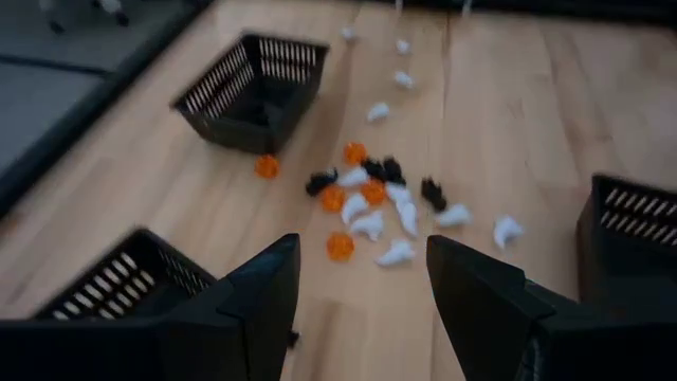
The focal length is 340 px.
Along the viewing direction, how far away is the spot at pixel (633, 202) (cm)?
27.6 cm.

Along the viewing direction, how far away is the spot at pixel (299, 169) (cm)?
34.7 cm.

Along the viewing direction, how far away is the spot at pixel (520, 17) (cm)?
55.2 cm.

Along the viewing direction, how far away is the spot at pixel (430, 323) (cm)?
25.3 cm.

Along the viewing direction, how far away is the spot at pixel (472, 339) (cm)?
8.1 cm.

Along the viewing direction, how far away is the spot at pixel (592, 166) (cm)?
35.0 cm.

